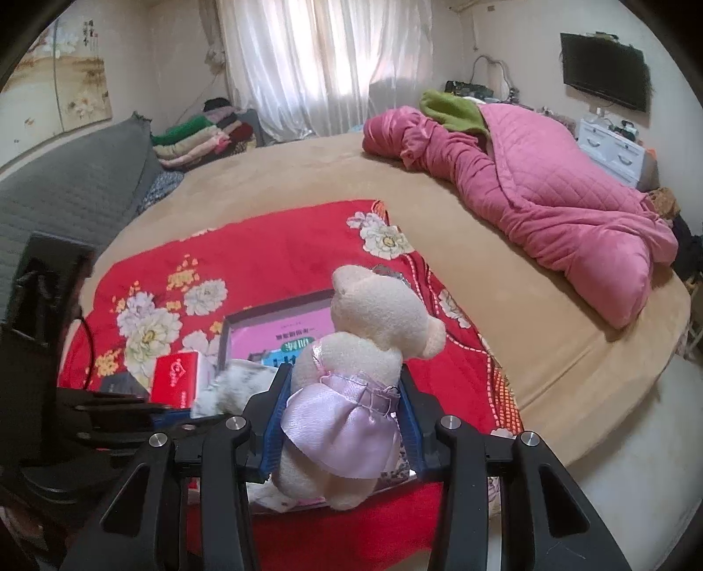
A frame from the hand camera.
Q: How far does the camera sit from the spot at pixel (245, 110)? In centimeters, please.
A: 205.5 centimeters
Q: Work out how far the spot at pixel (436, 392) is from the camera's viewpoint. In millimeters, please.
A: 308 millimeters
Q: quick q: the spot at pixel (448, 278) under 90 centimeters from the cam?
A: Yes
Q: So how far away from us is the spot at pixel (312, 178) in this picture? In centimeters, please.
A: 93.3 centimeters
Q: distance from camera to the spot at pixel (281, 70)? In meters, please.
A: 1.836 meters
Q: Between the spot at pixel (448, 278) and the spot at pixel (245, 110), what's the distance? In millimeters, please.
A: 2694 millimeters
